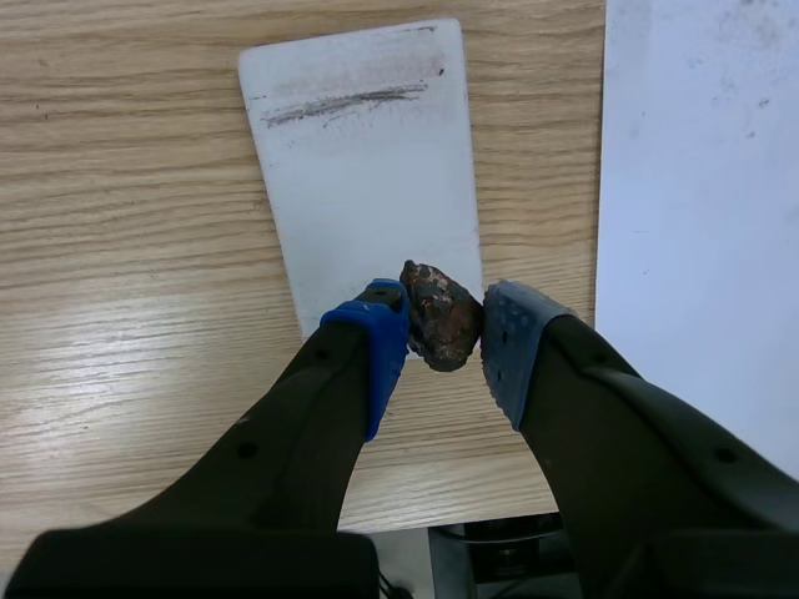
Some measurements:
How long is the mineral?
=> It's 1.1 in long.
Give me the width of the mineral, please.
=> Looks like 0.8 in.
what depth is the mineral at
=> I'd say 5.1 in.
